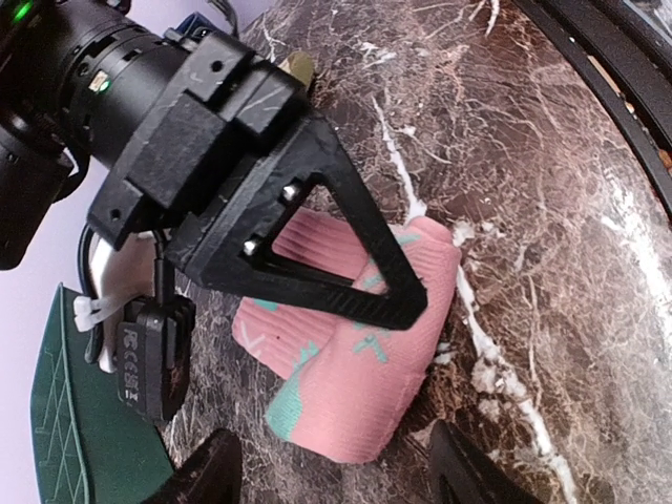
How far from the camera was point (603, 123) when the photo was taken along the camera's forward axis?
125mm

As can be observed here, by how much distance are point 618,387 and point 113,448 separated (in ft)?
1.024

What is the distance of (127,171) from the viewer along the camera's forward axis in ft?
0.262

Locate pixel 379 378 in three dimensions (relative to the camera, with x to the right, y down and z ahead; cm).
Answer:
(1.9, 4.4, 12.2)

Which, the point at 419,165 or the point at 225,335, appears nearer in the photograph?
the point at 419,165

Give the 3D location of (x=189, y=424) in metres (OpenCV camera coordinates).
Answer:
(-0.108, 0.134, 0.247)

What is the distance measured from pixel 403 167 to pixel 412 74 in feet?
0.239

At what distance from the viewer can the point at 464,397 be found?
0.136 metres

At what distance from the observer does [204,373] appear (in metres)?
0.252

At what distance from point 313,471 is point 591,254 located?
0.171 metres

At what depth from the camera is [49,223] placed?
1.801ft

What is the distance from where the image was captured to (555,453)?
0.104 metres

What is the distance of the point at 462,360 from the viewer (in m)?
0.142

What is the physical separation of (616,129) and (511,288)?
0.299ft

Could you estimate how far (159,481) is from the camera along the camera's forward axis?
219 millimetres

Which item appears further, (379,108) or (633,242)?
(379,108)

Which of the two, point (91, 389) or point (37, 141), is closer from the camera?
point (37, 141)

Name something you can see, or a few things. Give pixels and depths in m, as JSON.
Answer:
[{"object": "pink sock", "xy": [352, 403], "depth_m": 0.121}]
